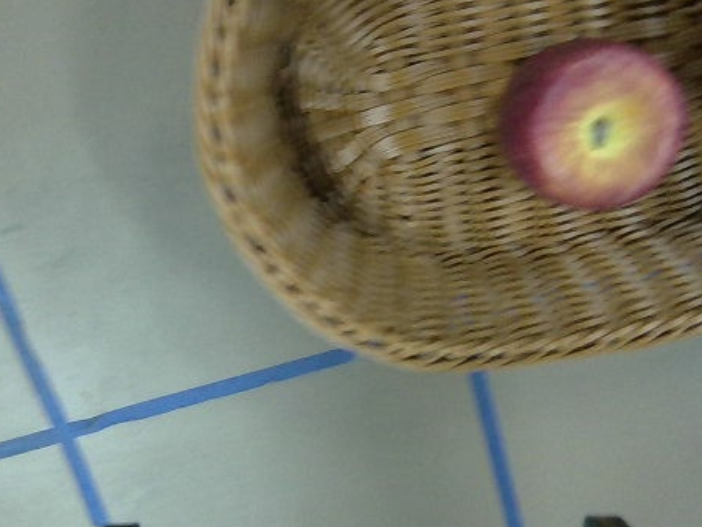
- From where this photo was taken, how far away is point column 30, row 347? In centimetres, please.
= 38.6
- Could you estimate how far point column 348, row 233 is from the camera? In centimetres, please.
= 37.1
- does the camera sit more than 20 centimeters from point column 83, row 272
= Yes
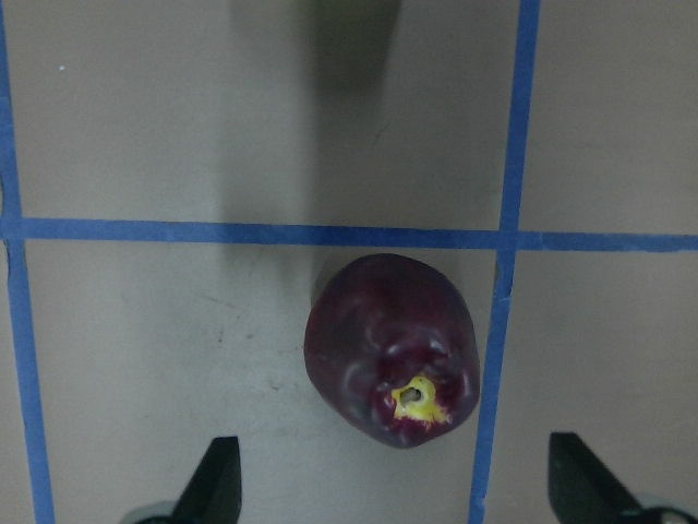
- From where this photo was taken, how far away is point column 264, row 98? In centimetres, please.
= 23.3
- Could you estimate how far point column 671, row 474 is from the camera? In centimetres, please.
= 30.8
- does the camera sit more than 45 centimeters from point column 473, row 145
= No
